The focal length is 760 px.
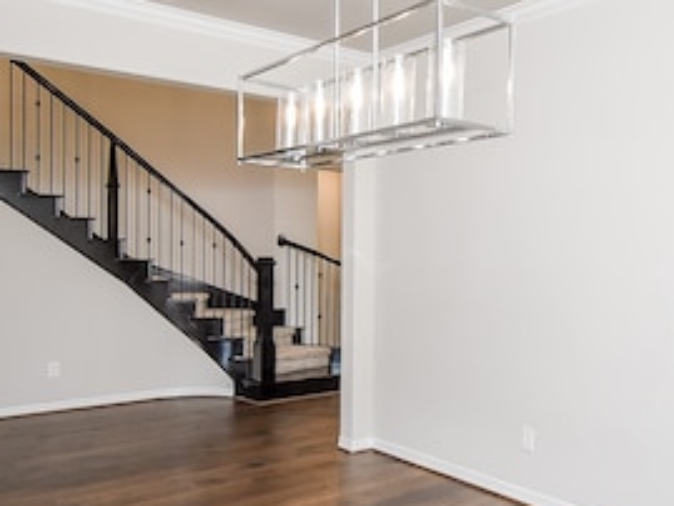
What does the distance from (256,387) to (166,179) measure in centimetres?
210

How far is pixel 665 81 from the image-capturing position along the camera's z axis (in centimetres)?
327

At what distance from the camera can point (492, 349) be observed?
4211 mm

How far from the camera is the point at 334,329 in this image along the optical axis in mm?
8312

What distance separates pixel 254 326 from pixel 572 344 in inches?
157

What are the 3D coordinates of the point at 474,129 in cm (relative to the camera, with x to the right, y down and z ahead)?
(39, -34, 205)

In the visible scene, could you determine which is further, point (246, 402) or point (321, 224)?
point (321, 224)

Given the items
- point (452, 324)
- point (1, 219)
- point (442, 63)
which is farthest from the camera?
point (1, 219)

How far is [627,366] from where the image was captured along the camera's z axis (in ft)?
11.3

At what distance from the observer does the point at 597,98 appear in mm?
3606

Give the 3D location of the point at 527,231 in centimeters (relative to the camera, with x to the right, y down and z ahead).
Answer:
(104, -12, 400)

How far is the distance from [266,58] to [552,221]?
2082 millimetres

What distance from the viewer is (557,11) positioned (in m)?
3.83

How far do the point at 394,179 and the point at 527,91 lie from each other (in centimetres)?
124

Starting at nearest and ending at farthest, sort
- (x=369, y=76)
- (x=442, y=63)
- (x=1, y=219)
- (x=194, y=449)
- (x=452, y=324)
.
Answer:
1. (x=442, y=63)
2. (x=369, y=76)
3. (x=452, y=324)
4. (x=194, y=449)
5. (x=1, y=219)

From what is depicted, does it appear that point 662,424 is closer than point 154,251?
Yes

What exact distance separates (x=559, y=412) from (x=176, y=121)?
193 inches

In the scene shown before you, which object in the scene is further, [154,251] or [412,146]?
[154,251]

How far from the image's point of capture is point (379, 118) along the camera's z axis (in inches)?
89.7

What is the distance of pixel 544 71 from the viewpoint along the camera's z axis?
3.91 m

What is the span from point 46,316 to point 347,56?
3478 mm

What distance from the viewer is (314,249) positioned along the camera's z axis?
8097mm

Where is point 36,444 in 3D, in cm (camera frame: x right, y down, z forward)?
(-206, 135, 559)
